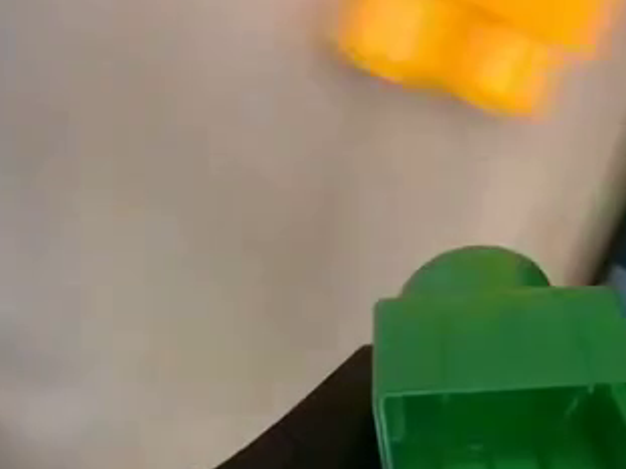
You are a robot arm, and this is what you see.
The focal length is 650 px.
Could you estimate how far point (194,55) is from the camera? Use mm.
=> 148 millimeters.
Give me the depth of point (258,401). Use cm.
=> 19.6 centimeters.
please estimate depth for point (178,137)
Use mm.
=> 153 millimeters.
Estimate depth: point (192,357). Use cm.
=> 17.8 centimeters.
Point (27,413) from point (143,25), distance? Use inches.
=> 3.6 inches.
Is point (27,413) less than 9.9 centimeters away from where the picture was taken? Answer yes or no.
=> No.
